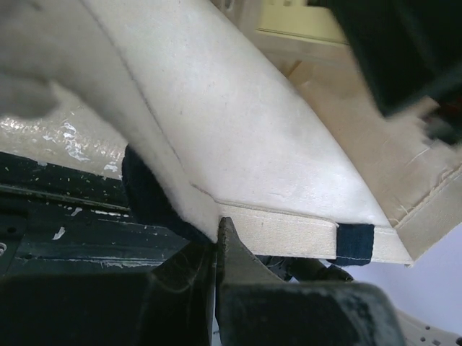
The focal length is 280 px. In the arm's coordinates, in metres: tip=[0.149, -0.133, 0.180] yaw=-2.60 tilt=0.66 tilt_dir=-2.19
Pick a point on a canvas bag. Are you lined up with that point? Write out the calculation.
Canvas bag: pixel (238, 130)
Where the gripper would land if it went straight down: (119, 118)
Gap right in the image ≈ 0.042 m
Gap up in the image ≈ 0.027 m (measured parallel to the ground, though from here the point appears below the landing spot)
Image right, in the arm's axes = (cos(yaw), sin(yaw)) = (cos(-2.60), sin(-2.60)) = (-0.857, -0.516)
Image up, in the arm's axes = (-sin(yaw), cos(yaw)) = (0.516, -0.857)
Move = gap right × image right + gap up × image up = 0.042 × (-0.857, -0.516) + 0.027 × (0.516, -0.857) = (-0.022, -0.045) m
Goal = tip + move = (0.149, -0.133) + (-0.022, -0.045) = (0.127, -0.178) m
Distance to move = √((-0.022)² + (-0.045)²) = 0.050 m
Lined up (within 0.02 m)? 0.050 ≥ 0.02, so no
